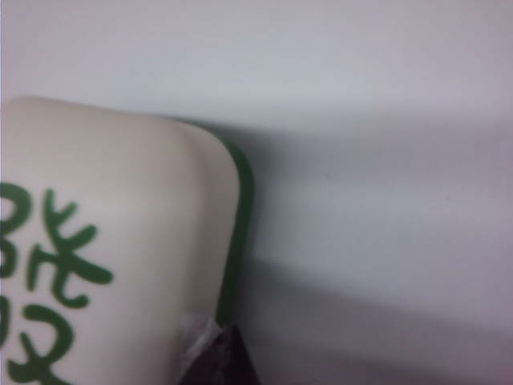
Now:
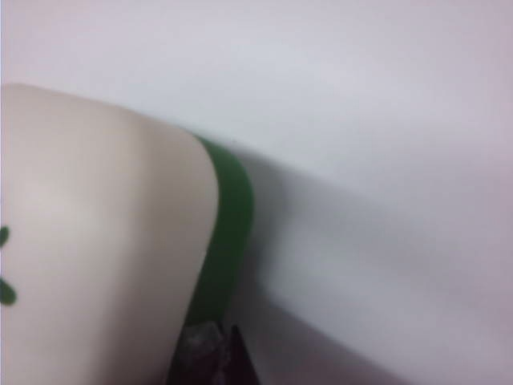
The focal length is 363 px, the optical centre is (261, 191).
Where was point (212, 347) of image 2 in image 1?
on the gripper
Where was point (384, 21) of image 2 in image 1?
out of view
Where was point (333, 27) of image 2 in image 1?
out of view
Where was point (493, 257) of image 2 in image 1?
[6, 80]
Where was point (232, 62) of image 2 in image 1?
out of view
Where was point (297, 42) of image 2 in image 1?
out of view
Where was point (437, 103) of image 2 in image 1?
out of view
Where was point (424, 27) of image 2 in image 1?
out of view
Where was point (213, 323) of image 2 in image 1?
on the gripper
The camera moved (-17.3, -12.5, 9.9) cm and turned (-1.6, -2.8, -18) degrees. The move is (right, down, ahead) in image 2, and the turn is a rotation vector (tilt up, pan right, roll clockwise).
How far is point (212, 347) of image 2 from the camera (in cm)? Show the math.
In image 1: it moves with the camera, so can't triangulate
Depth by eye ≈ 8.6 cm
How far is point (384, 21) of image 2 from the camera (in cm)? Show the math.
In image 1: out of view, so can't triangulate
Depth by eye ≈ 12.2 cm
